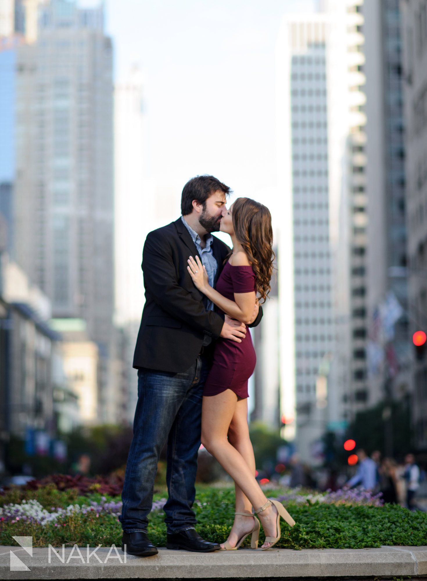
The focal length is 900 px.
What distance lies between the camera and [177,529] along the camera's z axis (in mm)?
6094

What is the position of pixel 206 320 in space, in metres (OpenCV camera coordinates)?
(-0.05, 0.20, 6.09)

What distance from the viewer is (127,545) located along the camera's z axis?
5.79 meters

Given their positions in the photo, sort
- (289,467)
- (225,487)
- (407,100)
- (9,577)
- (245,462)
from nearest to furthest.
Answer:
(9,577) < (245,462) < (225,487) < (289,467) < (407,100)

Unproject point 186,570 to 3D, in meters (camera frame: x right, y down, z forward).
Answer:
(-0.17, 1.72, 5.50)

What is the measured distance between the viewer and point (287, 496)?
10.6 metres

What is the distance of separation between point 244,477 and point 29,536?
1.66 m

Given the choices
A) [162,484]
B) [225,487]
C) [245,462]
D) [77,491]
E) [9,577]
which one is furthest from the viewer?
[162,484]

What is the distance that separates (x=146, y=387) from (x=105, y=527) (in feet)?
4.67

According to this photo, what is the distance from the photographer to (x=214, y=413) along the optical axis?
6.26 m

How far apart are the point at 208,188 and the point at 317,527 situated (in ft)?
8.35

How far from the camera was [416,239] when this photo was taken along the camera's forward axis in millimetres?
67438

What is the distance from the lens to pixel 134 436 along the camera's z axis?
6074 millimetres

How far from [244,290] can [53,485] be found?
4834 millimetres

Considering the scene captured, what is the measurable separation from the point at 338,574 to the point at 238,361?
5.15ft

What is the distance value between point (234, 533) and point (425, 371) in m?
60.4

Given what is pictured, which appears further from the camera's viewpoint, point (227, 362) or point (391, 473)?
point (391, 473)

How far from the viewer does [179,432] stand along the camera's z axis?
6.30 m

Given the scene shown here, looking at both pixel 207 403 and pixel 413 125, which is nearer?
pixel 207 403

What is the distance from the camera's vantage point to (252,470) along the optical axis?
21.3ft

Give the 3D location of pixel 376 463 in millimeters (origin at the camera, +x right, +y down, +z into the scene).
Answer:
(4523, 4806, 24875)

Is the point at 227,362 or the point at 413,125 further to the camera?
the point at 413,125

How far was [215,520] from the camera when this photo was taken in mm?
7172
